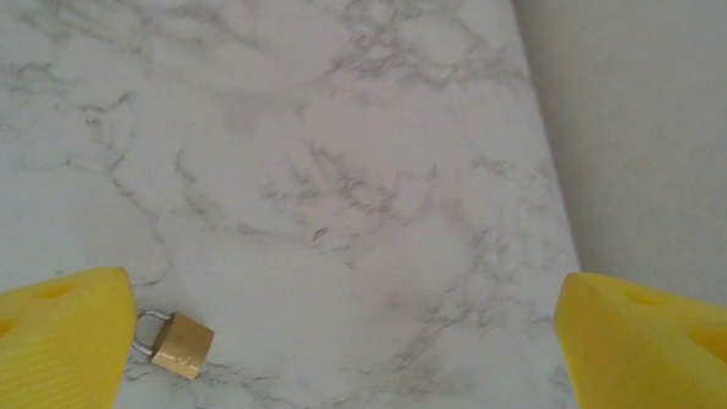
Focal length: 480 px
- the brass lock relative to gripper: left by 80mm, down by 125mm and forward by 86mm
